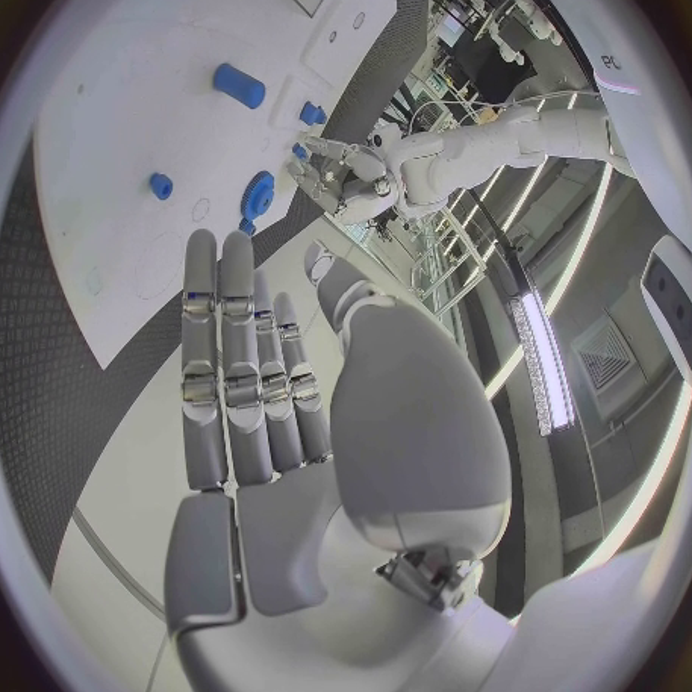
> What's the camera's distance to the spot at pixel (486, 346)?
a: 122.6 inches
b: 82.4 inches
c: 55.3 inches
b: 82.4 inches
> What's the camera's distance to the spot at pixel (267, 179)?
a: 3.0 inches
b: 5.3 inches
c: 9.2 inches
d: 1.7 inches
c: 9.2 inches
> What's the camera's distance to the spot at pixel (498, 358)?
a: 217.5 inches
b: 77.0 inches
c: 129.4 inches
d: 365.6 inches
b: 77.0 inches
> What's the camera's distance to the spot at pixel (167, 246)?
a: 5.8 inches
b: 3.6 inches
a: 5.8 inches
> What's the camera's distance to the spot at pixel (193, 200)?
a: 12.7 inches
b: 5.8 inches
b: 5.8 inches
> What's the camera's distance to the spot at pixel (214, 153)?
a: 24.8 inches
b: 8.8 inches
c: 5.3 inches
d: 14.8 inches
c: 5.3 inches
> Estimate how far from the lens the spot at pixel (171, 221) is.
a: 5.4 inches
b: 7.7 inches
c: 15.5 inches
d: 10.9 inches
a: 5.4 inches
